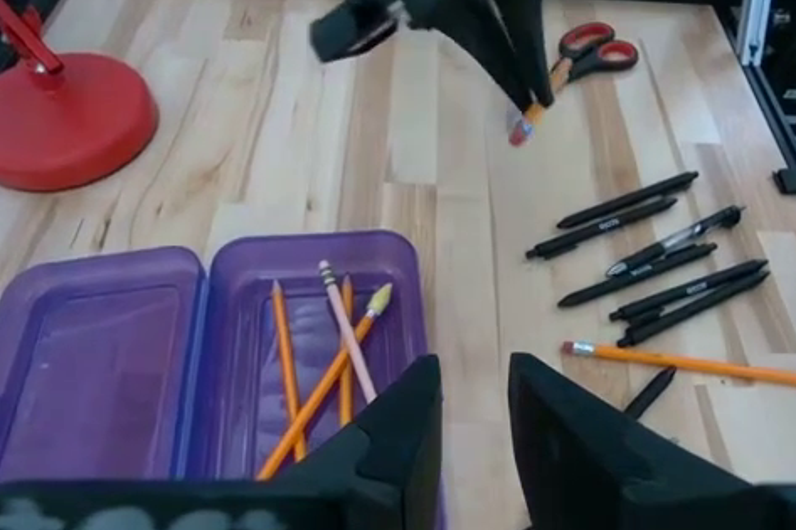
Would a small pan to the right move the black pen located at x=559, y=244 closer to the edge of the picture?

no

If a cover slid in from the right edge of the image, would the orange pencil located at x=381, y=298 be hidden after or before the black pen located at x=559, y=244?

after

